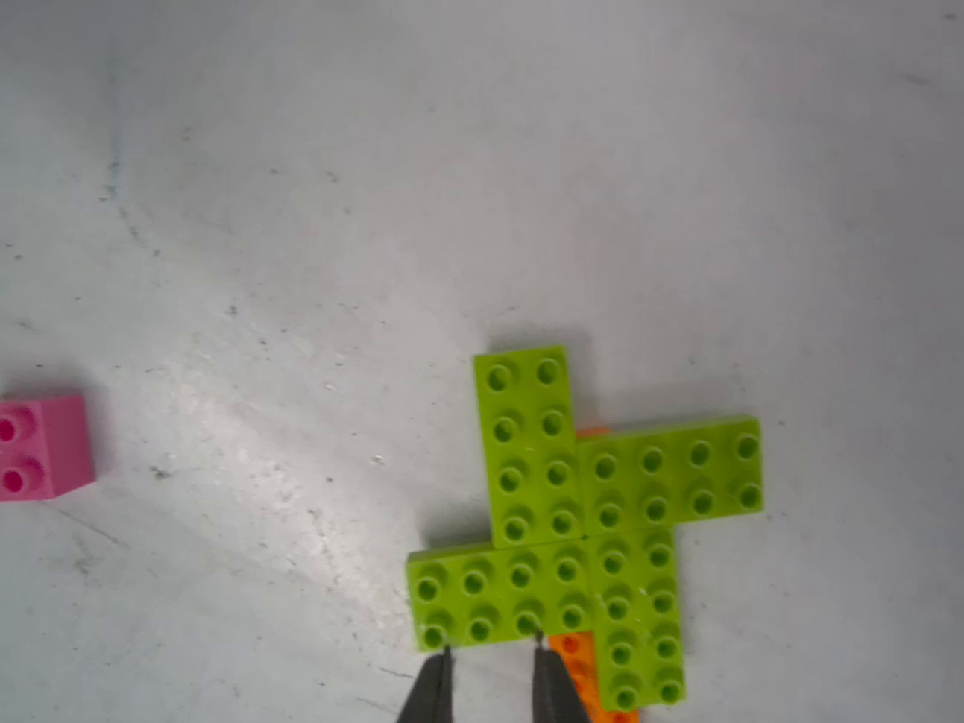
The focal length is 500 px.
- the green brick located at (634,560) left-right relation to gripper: right
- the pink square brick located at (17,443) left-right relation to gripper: left
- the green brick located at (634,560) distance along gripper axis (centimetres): 7
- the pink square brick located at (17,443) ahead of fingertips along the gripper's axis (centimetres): 8
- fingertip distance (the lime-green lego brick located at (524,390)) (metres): 0.09
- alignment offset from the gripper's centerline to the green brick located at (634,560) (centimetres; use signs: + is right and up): [5, -4]
